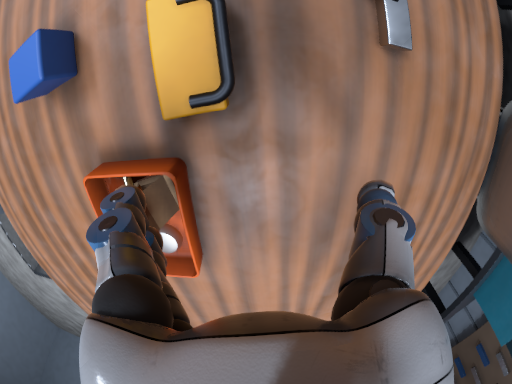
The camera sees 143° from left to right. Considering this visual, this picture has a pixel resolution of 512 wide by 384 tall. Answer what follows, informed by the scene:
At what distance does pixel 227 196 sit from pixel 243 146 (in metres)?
0.053

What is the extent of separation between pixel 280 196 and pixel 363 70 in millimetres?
143

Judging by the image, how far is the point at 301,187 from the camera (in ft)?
0.642

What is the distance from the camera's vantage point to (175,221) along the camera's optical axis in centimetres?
20.6

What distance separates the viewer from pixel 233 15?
0.377 feet

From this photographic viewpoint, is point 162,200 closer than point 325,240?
Yes

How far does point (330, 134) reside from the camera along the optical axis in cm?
16.9

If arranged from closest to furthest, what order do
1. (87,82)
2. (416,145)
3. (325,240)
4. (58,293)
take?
(87,82) → (416,145) → (325,240) → (58,293)

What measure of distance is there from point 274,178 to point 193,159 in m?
0.076

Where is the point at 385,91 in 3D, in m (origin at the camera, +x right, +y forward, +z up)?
(0.119, 0.147, 0.093)

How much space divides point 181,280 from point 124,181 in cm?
17.6

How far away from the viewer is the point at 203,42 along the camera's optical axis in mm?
109

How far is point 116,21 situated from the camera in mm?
102

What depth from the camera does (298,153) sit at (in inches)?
6.99

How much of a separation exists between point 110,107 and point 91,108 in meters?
0.025

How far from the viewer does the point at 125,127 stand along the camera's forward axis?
0.154 metres

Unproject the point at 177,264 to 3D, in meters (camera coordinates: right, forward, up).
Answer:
(-0.093, 0.221, -0.086)

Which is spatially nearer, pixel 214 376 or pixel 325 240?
pixel 214 376

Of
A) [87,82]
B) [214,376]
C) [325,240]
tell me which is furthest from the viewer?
[325,240]

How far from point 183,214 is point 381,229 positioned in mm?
145

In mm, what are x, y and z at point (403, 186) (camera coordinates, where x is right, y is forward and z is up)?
(176, 201, 7)

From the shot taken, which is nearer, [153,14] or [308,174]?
[153,14]

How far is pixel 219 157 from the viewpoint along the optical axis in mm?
176
